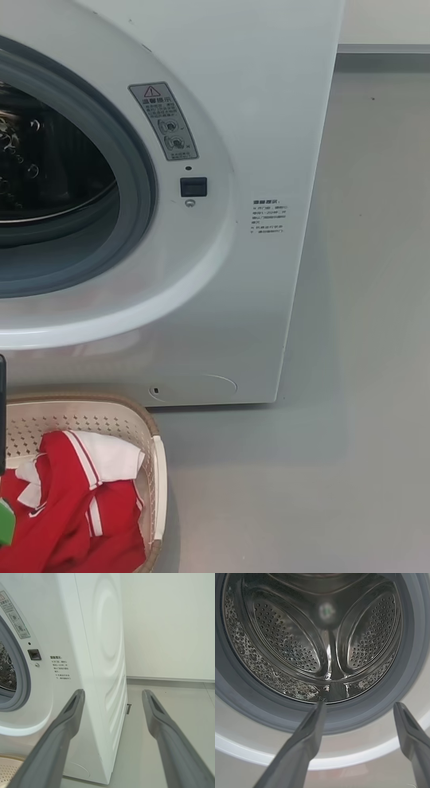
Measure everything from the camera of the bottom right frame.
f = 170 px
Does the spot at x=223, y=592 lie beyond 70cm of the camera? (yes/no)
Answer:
no
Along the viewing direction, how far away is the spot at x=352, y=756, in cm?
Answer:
32.8cm
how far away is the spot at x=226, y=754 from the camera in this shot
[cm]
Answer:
33.4cm
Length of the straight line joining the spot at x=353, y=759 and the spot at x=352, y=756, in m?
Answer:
0.007m
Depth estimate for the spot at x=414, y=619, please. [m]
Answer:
0.200m
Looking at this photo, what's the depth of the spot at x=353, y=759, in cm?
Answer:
32.8cm
